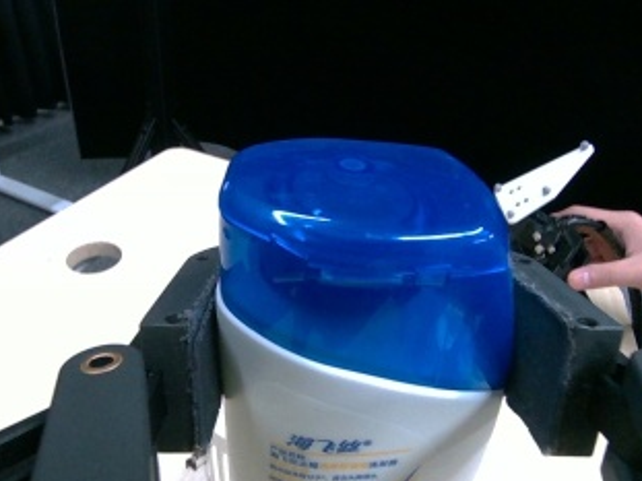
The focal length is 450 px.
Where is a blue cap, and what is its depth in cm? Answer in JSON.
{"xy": [368, 277], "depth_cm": 6.6}
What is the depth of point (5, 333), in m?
0.35
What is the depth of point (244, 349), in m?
0.08
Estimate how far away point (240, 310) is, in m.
0.07
